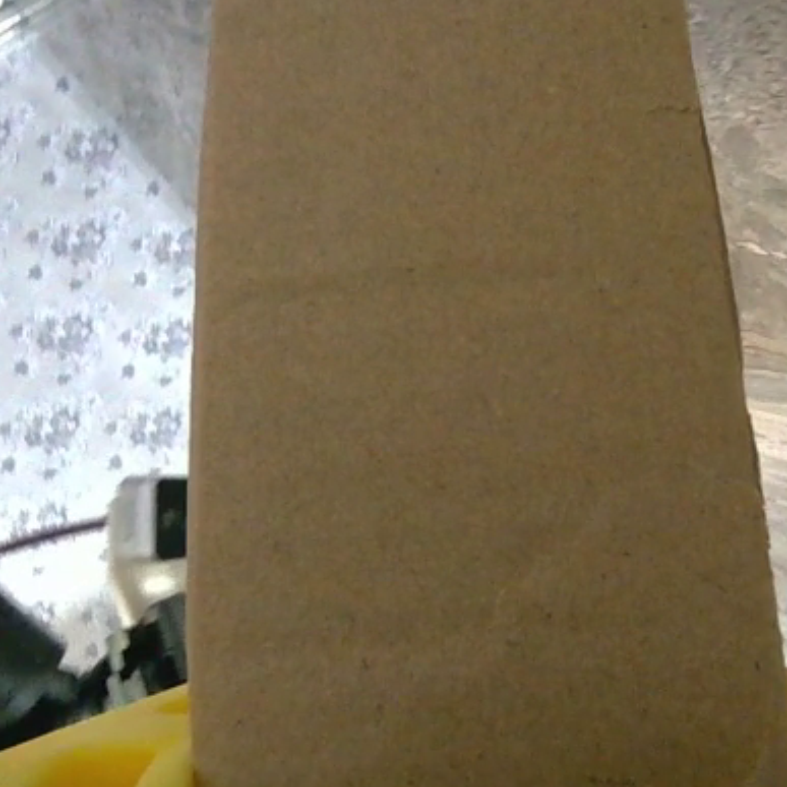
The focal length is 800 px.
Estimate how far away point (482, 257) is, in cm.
7.6
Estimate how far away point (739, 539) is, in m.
0.070
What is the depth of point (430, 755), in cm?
6.6
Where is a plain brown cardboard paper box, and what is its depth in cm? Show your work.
Pixel: (485, 607)
Edge pixels: (194, 402), (743, 402)
Size in pixels = 743 - 194 = 549 px
Real size: about 5.1 cm
Distance = focal length * real size / size in pixels = 800 * 5.1 / 549 = 7.4 cm
